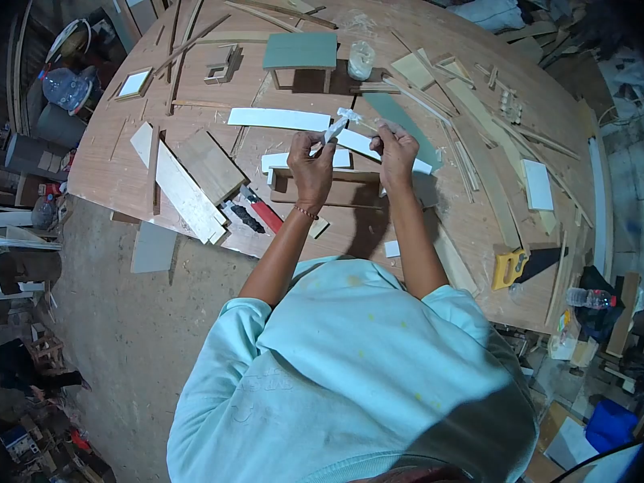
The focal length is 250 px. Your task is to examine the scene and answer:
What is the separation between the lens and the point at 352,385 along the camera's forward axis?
0.639 ft

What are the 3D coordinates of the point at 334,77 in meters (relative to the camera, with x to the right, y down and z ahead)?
(0.038, -0.462, 0.586)

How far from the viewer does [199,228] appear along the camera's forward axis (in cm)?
54.7

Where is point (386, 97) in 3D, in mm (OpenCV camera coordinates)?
(177, -393, 579)

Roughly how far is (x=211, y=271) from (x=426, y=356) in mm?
1333

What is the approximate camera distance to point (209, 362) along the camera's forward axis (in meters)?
0.217

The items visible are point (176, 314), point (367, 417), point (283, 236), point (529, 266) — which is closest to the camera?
point (367, 417)

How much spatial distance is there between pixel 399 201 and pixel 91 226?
216.6 cm

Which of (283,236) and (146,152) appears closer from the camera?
(283,236)

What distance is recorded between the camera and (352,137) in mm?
563

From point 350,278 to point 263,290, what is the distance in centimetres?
12.7

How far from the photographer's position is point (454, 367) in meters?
0.193

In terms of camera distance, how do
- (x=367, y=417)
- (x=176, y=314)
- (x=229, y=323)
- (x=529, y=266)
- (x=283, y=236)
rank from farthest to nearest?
(x=176, y=314) → (x=529, y=266) → (x=283, y=236) → (x=229, y=323) → (x=367, y=417)

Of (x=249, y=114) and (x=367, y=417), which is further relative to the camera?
(x=249, y=114)

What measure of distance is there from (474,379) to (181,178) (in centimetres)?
69.3

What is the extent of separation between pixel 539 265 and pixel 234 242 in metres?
0.893

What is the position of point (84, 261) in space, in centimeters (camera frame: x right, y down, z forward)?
(-200.2, 14.6, 135.2)

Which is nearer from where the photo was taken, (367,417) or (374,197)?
(367,417)

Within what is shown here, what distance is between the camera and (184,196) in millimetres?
544

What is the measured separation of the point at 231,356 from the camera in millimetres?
238

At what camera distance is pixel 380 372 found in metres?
0.203

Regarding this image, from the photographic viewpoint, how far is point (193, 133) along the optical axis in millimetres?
575

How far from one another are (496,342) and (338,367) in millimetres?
180
